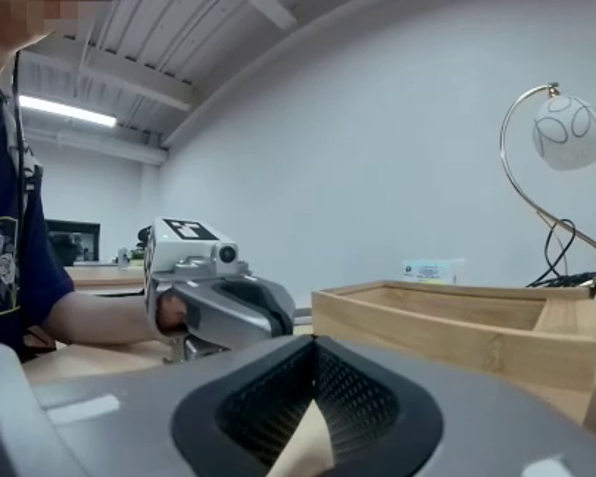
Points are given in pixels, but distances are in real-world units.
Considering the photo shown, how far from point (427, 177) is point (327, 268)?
0.764 m

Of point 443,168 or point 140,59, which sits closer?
point 443,168

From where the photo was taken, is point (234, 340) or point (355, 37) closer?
point (234, 340)

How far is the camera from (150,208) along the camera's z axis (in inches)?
119.39

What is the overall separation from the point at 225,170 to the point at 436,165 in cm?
172.3

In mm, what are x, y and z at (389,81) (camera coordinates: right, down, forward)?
(533, -931, 1087)

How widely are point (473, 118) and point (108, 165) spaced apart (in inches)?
166.39

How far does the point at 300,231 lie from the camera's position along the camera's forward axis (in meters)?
1.461

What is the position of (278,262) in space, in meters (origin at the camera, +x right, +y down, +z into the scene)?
(-0.136, 0.172, 1.567)

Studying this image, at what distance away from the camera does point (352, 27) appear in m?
1.223

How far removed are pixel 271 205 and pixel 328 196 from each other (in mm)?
477

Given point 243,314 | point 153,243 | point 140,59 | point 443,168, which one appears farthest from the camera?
point 140,59

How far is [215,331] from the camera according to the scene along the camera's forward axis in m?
0.142

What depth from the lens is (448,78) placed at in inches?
34.95

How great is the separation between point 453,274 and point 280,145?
148.4 centimetres

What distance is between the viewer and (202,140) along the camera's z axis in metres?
2.286

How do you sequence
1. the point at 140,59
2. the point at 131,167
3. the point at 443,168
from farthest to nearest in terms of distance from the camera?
1. the point at 131,167
2. the point at 140,59
3. the point at 443,168

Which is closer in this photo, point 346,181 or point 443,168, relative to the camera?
point 443,168

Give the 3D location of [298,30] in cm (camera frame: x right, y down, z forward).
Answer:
(-2.2, -172.0, 142.7)

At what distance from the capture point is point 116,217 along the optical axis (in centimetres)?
279.9

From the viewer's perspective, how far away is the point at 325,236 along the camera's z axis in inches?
53.04

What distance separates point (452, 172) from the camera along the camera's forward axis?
91.6cm

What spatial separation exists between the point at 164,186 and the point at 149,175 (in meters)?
0.492
